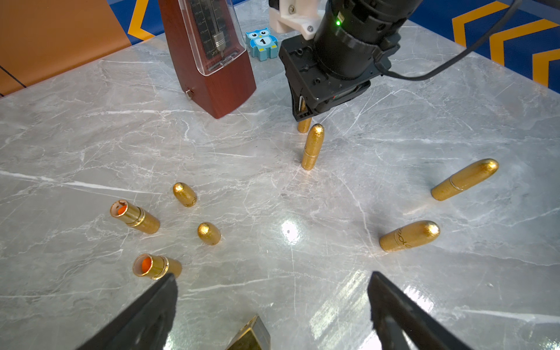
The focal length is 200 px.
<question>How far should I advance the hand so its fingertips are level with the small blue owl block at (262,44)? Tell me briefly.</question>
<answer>That'd be 37.0 cm.</answer>
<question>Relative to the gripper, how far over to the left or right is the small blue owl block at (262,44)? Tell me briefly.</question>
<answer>Close to 2.2 cm left.</answer>
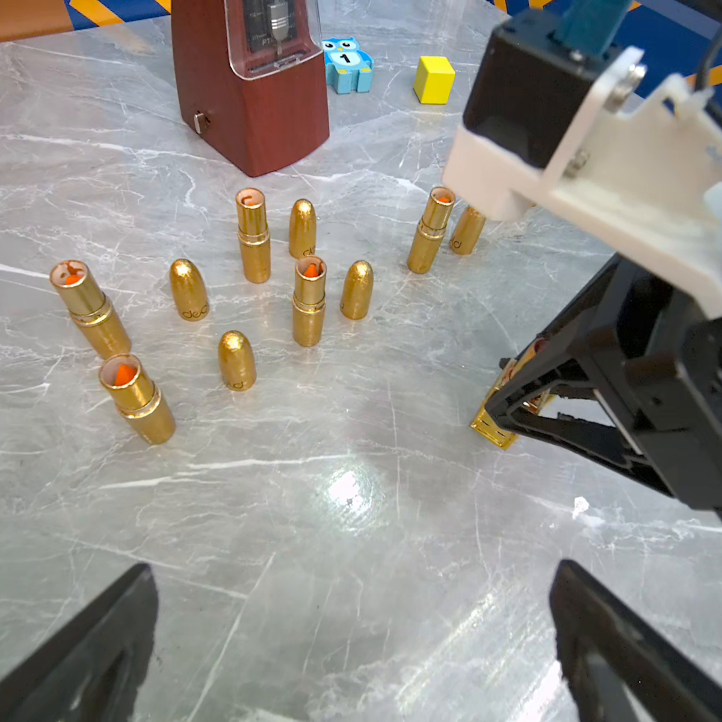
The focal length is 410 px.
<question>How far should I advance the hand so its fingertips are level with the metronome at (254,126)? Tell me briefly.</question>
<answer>That'd be 27.6 cm.</answer>
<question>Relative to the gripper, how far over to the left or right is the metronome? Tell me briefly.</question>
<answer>Close to 7.6 cm left.</answer>
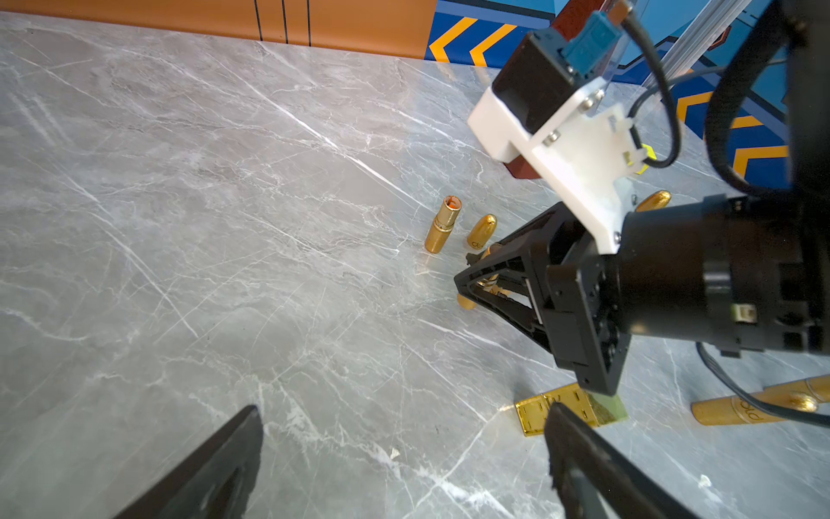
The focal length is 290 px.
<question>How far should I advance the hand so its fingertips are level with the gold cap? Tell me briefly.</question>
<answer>That'd be 20.2 cm.</answer>
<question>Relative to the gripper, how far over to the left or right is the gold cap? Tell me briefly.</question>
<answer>Close to 7.4 cm right.</answer>
